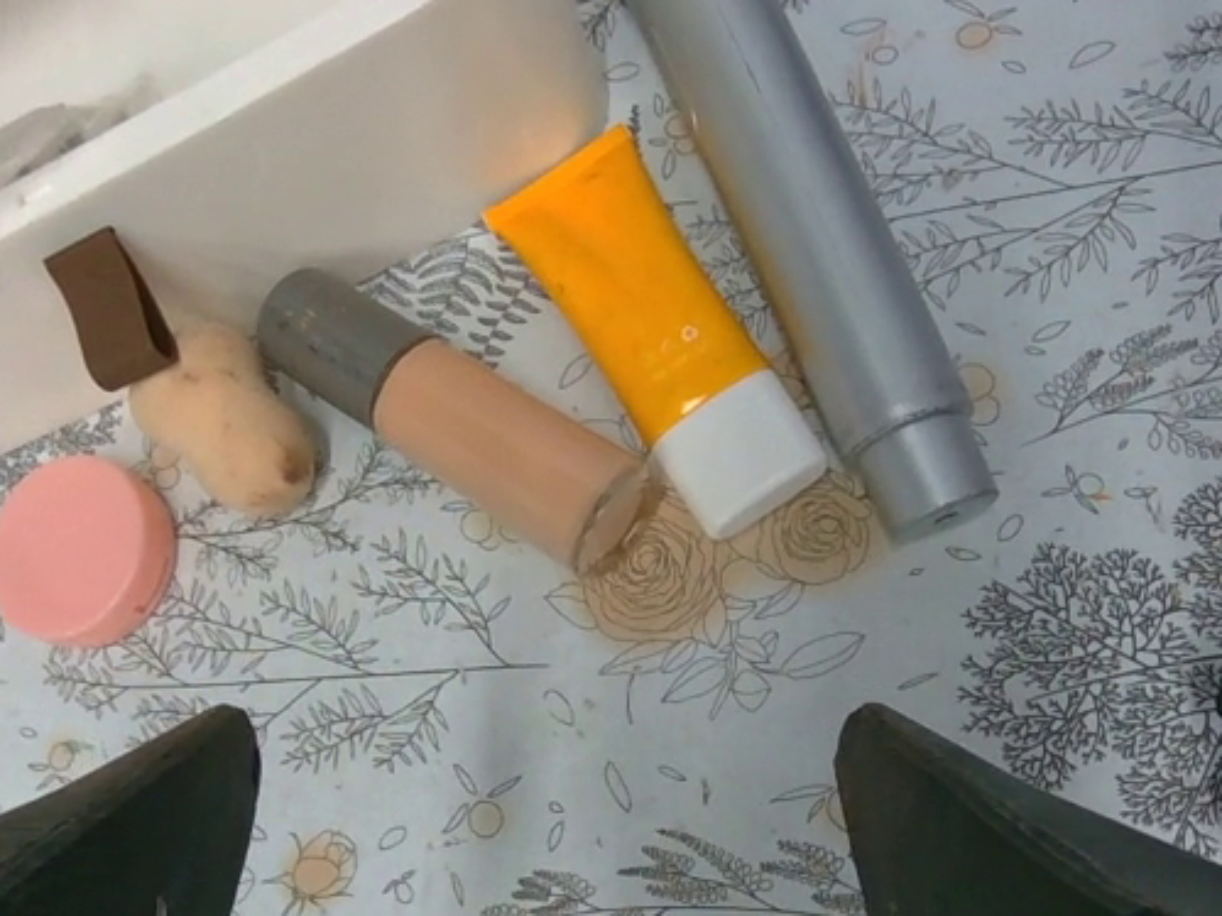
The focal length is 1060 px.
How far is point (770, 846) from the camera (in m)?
0.246
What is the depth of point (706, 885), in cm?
24.8
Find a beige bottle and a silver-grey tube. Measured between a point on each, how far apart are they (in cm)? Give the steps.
Beige bottle: at (552, 478), depth ≈ 25.1 cm
Silver-grey tube: at (738, 74), depth ≈ 25.5 cm
Gap in the image plane ≈ 10.8 cm
Depth gap = 25.5 - 25.1 = 0.4 cm
Total distance = √(gap in the image plane² + depth gap²) = √(10.8² + 0.4²) = 10.8 cm
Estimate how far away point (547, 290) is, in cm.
29.4
